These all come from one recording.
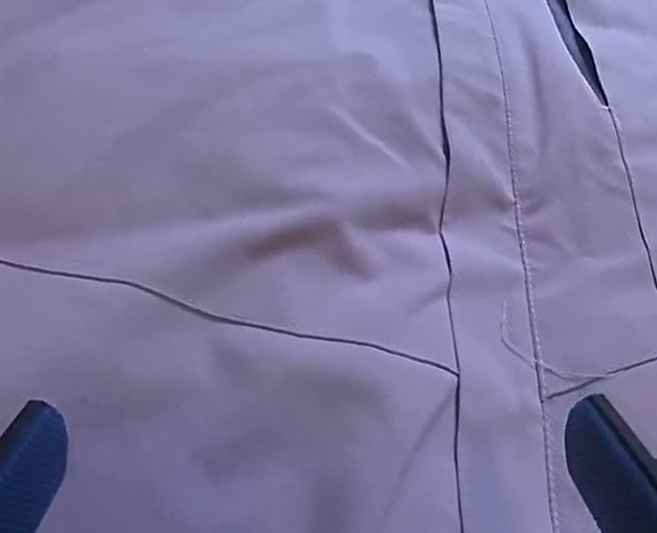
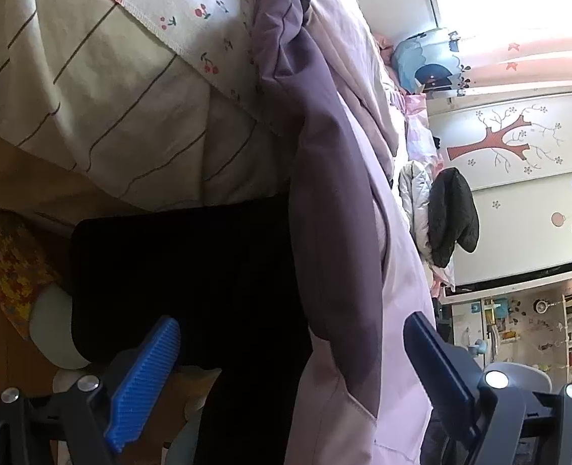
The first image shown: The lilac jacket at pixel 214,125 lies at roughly 19.4 cm from the camera.
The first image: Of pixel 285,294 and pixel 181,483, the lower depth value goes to pixel 181,483.
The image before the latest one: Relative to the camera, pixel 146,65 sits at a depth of 20.8 cm.
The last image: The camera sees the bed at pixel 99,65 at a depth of 13.8 cm.
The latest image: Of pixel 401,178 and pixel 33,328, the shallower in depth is pixel 33,328.
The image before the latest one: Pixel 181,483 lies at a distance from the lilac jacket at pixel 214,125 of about 11.4 cm.
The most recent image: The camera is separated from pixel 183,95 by 18.5 cm.
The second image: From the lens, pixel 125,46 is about 13.9 cm away.
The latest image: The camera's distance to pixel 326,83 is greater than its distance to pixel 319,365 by 2.4 cm.
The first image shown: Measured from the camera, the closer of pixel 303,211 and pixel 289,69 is pixel 303,211.
